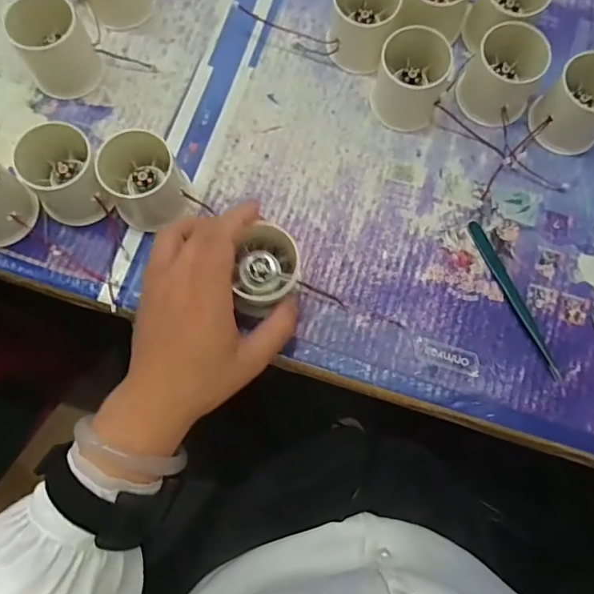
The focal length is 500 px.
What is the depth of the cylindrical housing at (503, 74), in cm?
38.0
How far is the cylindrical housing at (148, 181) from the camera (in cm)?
35.8
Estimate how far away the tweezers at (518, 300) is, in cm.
36.3
